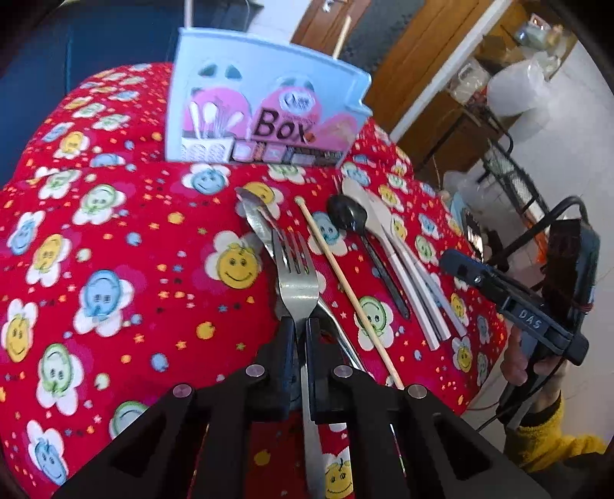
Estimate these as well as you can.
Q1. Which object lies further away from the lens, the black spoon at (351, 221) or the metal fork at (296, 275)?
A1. the black spoon

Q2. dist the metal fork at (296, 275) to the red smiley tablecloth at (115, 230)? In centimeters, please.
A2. 11.8 centimetres

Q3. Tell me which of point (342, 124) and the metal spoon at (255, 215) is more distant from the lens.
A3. point (342, 124)

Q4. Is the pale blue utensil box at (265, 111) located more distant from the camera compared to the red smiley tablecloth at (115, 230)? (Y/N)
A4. Y

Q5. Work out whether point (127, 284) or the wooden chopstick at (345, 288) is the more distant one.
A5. the wooden chopstick at (345, 288)

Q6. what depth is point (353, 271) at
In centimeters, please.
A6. 17.2 centimetres

